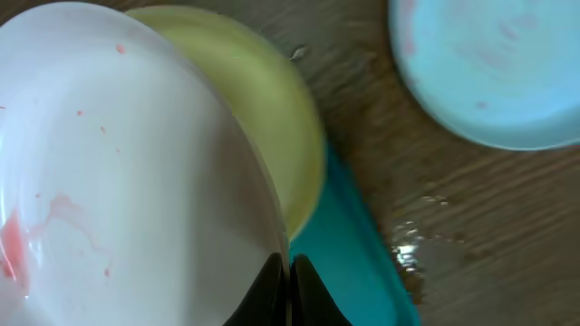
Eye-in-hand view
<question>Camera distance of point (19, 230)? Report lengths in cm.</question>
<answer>12.3 centimeters</answer>
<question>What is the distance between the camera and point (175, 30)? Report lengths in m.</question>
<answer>0.195 meters</answer>
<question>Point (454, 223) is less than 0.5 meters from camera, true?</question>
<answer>yes</answer>
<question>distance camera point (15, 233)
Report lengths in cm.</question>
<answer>12.3 centimeters</answer>
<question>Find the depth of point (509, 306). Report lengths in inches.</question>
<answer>9.5 inches</answer>
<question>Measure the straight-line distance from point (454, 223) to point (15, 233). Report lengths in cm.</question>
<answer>26.7 centimeters</answer>
